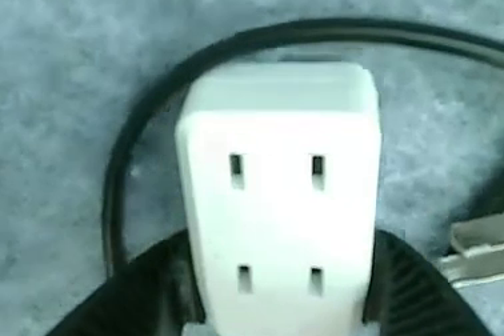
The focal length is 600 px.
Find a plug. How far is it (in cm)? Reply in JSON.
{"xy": [278, 140], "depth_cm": 9.2}
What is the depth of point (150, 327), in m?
0.096
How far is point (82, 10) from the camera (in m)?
0.108
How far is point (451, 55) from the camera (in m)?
0.107
